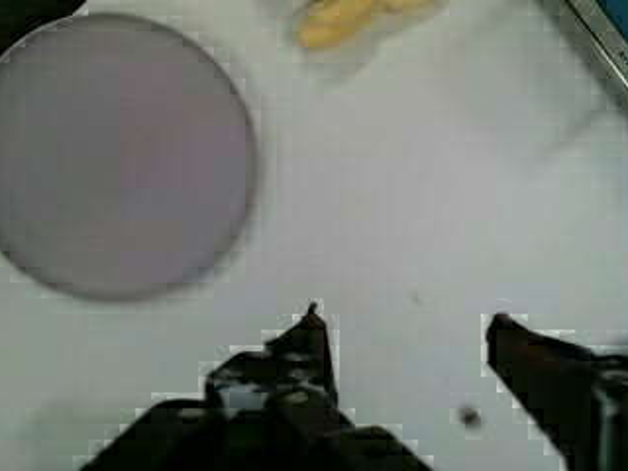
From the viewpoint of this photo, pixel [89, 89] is 48.1 cm away.
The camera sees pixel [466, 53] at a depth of 53.7 cm.
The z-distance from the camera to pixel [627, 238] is 54.5 cm.
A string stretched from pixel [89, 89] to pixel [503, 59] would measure 35.5 cm.
